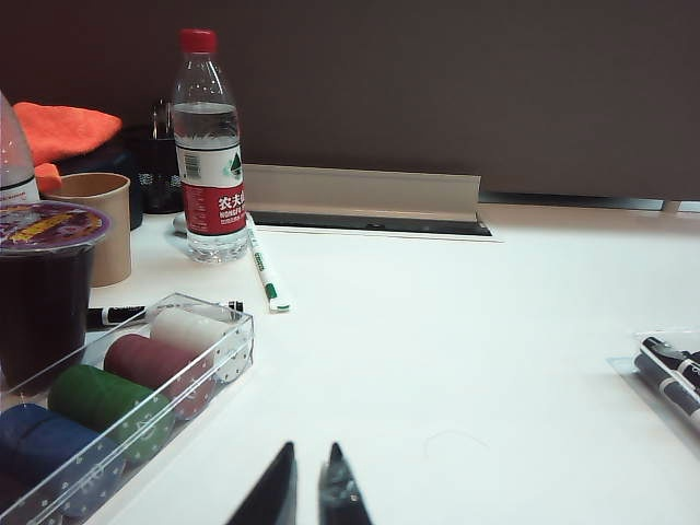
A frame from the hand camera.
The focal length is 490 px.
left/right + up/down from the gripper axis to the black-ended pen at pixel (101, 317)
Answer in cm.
left 21 cm; down 16 cm

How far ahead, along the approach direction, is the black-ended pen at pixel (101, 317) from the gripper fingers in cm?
27 cm

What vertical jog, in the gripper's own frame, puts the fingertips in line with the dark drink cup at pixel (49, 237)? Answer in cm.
down 5 cm

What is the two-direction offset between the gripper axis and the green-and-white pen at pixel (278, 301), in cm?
left 7 cm; down 18 cm

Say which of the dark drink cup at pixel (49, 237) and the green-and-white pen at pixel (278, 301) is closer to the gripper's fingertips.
the dark drink cup

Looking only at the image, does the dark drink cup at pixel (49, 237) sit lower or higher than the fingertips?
higher

